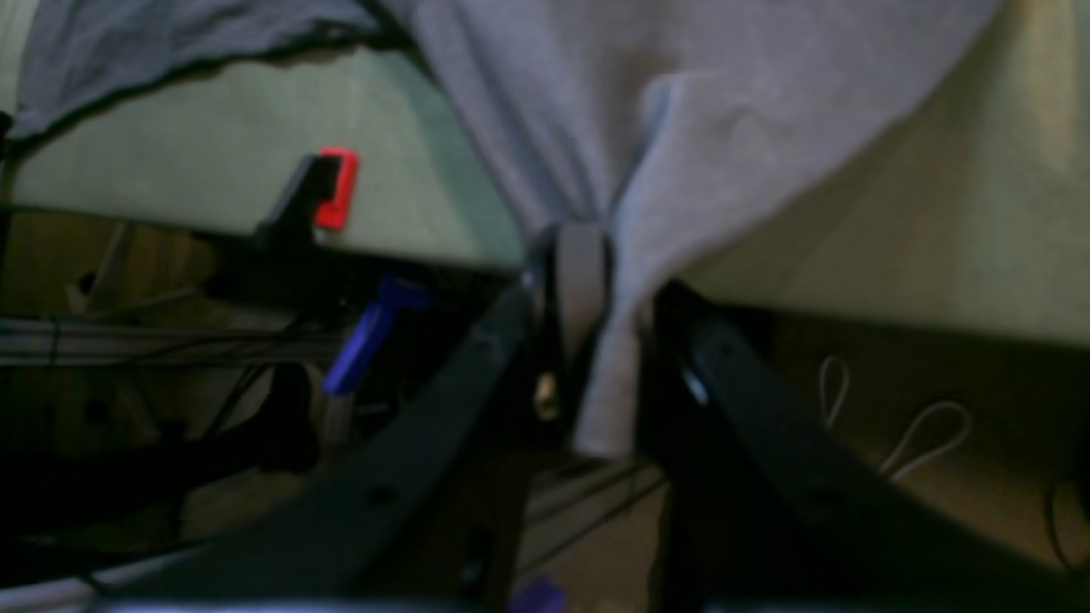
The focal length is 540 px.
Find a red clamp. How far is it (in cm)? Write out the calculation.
Pixel: (331, 211)
Endpoints: (332, 229), (339, 148)
Size in pixels = √((339 − 332)² + (229 − 148)²) = 81 px
Physical size ≈ 3.3 cm
Distance from the camera = focal length × physical size / size in pixels = 540 × 3.3 / 81 = 22.0 cm
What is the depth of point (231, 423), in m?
1.355
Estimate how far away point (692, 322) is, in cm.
9.3
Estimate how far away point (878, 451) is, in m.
0.775
